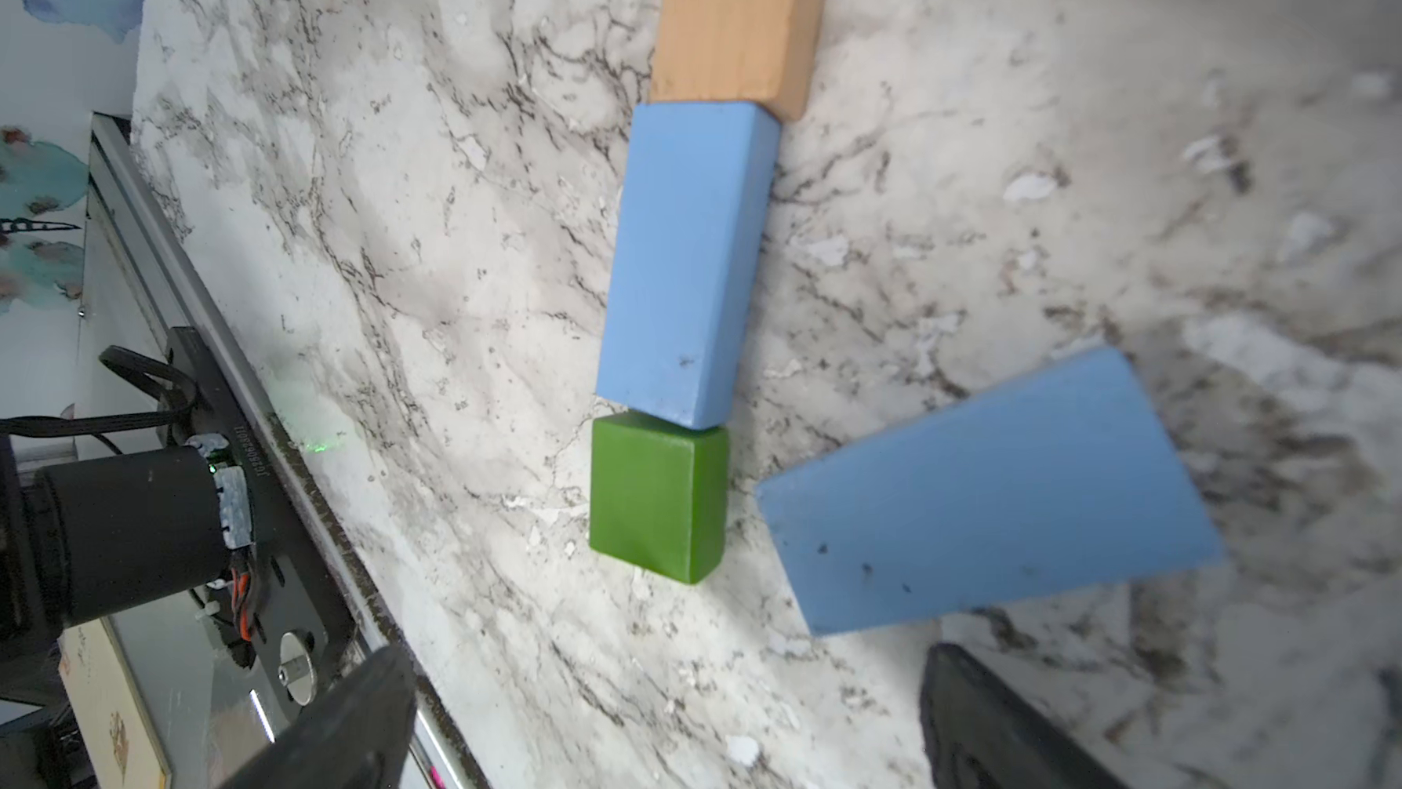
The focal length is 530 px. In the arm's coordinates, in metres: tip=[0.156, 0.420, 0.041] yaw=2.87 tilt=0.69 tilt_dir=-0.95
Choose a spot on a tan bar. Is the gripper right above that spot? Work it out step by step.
Tan bar: pixel (743, 3)
Where the gripper would land: (736, 603)
Offset right in the image ≈ 0.008 m
Offset up in the image ≈ 0.115 m
Image right, in the arm's axes = (cos(yaw), sin(yaw)) = (cos(2.87), sin(2.87)) = (-0.963, 0.268)
Image up, in the arm's axes = (-sin(yaw), cos(yaw)) = (-0.268, -0.963)
Move = offset right × image right + offset up × image up = 0.008 × (-0.963, 0.268) + 0.115 × (-0.268, -0.963) = (-0.039, -0.109) m
Goal = tip + move = (0.156, 0.420) + (-0.039, -0.109) = (0.117, 0.311) m
Length of the move = √((-0.039)² + (-0.109)²) = 0.116 m
Lined up (within 0.02 m)? 0.116 ≥ 0.02, so no
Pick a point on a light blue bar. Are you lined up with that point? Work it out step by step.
Light blue bar: pixel (690, 264)
Where the gripper would land: (736, 603)
Offset right in the image ≈ -0.003 m
Offset up in the image ≈ 0.072 m
Image right, in the arm's axes = (cos(yaw), sin(yaw)) = (cos(2.87), sin(2.87)) = (-0.963, 0.268)
Image up, in the arm's axes = (-sin(yaw), cos(yaw)) = (-0.268, -0.963)
Move = offset right × image right + offset up × image up = -0.003 × (-0.963, 0.268) + 0.072 × (-0.268, -0.963) = (-0.016, -0.070) m
Goal = tip + move = (0.156, 0.420) + (-0.016, -0.070) = (0.140, 0.350) m
Length of the move = √((-0.016)² + (-0.070)²) = 0.072 m
Lined up (within 0.02 m)? 0.072 ≥ 0.02, so no
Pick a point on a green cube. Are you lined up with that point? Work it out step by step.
Green cube: pixel (659, 494)
Where the gripper would land: (736, 603)
Offset right in the image ≈ -0.011 m
Offset up in the image ≈ 0.026 m
Image right, in the arm's axes = (cos(yaw), sin(yaw)) = (cos(2.87), sin(2.87)) = (-0.963, 0.268)
Image up, in the arm's axes = (-sin(yaw), cos(yaw)) = (-0.268, -0.963)
Move = offset right × image right + offset up × image up = -0.011 × (-0.963, 0.268) + 0.026 × (-0.268, -0.963) = (0.004, -0.028) m
Goal = tip + move = (0.156, 0.420) + (0.004, -0.028) = (0.160, 0.392) m
Length of the move = √(0.004² + (-0.028)²) = 0.028 m
Lined up (within 0.02 m)? 0.028 ≥ 0.02, so no
